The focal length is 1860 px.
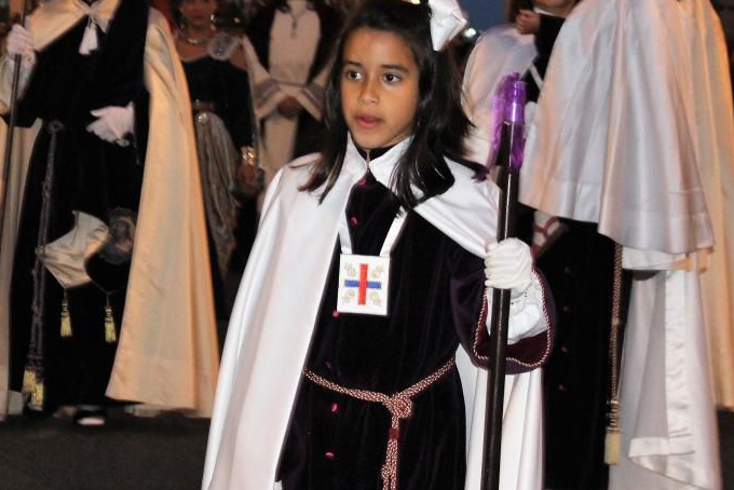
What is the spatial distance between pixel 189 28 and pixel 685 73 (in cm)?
366

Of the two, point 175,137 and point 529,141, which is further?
point 175,137

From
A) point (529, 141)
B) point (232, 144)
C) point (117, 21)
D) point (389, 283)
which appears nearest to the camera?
point (389, 283)

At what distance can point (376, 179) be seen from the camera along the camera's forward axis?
4.02 metres

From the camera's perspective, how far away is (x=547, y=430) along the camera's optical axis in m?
6.43

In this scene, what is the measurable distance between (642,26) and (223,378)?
2576mm

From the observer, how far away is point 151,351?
7582 mm

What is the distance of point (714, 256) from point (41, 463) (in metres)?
2.65

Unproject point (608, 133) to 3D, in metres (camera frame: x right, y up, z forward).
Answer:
(0.79, 0.37, 6.11)

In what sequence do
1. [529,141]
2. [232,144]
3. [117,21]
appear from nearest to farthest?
[529,141] < [117,21] < [232,144]

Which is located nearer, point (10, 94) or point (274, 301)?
point (274, 301)

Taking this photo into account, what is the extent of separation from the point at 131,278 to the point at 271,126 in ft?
16.0

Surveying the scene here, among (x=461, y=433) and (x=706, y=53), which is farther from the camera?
(x=706, y=53)

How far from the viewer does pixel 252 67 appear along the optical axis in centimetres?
1217

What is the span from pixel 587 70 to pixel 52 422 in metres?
2.90

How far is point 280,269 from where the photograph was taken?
3975 millimetres

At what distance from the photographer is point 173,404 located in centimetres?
760

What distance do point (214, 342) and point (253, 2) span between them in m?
7.43

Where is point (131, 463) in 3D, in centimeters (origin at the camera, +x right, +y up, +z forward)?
(-90, -83, 707)

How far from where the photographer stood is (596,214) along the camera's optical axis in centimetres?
616

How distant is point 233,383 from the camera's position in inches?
160

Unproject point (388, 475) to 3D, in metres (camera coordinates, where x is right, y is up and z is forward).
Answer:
(0.04, -0.49, 3.94)

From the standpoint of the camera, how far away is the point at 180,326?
762 cm
